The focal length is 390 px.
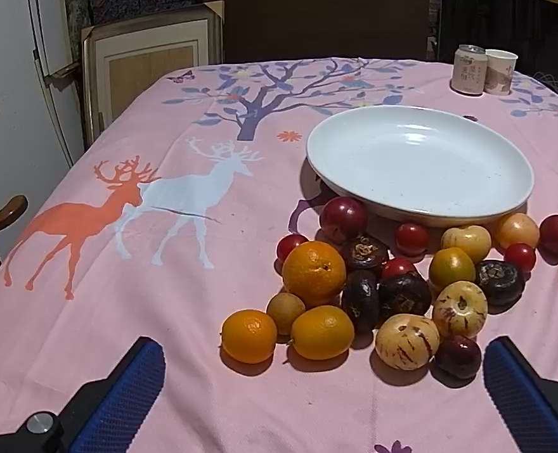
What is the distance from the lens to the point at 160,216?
38.9 centimetres

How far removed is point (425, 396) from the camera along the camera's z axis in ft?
0.708

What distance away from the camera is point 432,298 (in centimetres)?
27.8

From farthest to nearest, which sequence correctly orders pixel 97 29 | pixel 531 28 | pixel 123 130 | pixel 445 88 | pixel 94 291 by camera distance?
pixel 97 29 → pixel 531 28 → pixel 445 88 → pixel 123 130 → pixel 94 291

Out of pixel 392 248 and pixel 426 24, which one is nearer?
pixel 392 248

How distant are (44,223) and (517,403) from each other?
0.447 metres

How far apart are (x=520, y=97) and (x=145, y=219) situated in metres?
0.694

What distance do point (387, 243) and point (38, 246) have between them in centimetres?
34.6

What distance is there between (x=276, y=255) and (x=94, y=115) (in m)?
1.589

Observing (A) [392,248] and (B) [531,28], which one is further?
(B) [531,28]

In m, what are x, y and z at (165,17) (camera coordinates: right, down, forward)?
(-0.480, -0.845, 1.383)

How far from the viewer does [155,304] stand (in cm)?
29.4

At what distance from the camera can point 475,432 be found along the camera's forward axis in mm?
187

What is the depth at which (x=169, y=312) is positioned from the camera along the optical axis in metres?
0.286

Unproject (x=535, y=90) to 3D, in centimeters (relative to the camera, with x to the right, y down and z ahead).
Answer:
(53.1, -29.3, 65.7)

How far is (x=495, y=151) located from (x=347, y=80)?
0.361 metres

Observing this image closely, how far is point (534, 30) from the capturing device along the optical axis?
1.187 m

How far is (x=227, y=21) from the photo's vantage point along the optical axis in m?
1.408

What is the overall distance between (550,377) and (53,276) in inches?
16.25

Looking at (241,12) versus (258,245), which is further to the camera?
(241,12)

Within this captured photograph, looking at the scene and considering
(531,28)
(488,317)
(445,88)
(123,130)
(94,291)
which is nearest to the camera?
(488,317)

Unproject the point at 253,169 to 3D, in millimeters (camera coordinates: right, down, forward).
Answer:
(-30, -66, 452)

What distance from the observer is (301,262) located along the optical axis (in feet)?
0.896
